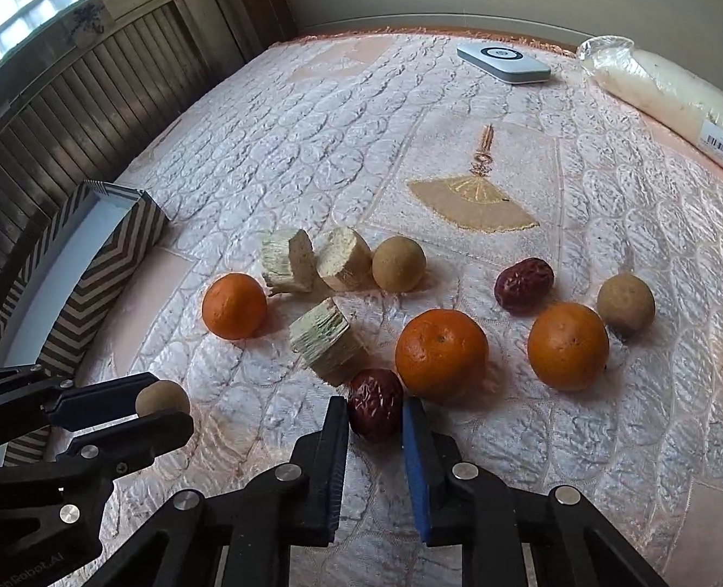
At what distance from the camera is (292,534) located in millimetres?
60

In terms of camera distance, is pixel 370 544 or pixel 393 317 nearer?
pixel 370 544

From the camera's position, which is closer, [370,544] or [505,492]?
[505,492]

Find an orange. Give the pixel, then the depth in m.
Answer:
(442, 354), 0.106 m

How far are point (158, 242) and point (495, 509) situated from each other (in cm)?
26.1

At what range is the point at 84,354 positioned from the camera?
0.605 ft

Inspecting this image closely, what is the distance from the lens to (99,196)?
0.997 ft

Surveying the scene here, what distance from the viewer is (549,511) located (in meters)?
0.059

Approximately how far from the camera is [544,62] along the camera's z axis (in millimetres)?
261

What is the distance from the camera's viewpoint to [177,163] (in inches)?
11.33

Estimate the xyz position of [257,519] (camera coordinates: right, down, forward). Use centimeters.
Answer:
(-2.3, 4.9, 5.8)

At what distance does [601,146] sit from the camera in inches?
7.06

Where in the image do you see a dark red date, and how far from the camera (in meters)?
[376,402], 0.112 meters

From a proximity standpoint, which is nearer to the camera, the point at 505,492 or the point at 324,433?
the point at 505,492

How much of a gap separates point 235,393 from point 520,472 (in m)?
0.127

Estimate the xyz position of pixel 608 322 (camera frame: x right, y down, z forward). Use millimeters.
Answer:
(105, 10, 114)

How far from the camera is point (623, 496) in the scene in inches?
3.24

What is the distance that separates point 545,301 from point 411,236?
0.073 meters

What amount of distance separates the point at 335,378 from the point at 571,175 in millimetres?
182
